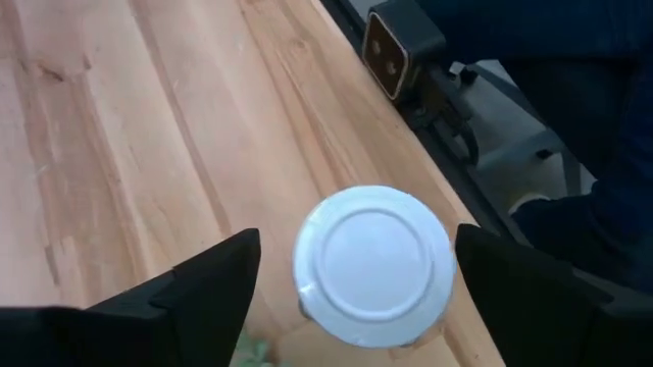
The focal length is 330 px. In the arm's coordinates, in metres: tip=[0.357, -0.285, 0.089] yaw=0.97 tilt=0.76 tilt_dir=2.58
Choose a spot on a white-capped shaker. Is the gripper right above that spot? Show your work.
White-capped shaker: pixel (372, 263)
Spot straight below the gripper: (359, 244)
Offset right in the picture ≈ 0.003 m
Offset up in the picture ≈ -0.009 m
Picture right, in the arm's axes = (cos(yaw), sin(yaw)) = (cos(0.97), sin(0.97)) = (0.565, 0.825)
Picture up, in the arm's axes = (-sin(yaw), cos(yaw)) = (-0.825, 0.565)
Move = offset right × picture right + offset up × picture up = 0.003 × (0.565, 0.825) + (-0.009) × (-0.825, 0.565) = (0.009, -0.003) m
New position = tip + move = (0.357, -0.285) + (0.009, -0.003) = (0.366, -0.288) m
Distance to move = √(0.009² + (-0.003)²) = 0.009 m
Lined up (within 0.02 m)? 0.009 < 0.02, so yes
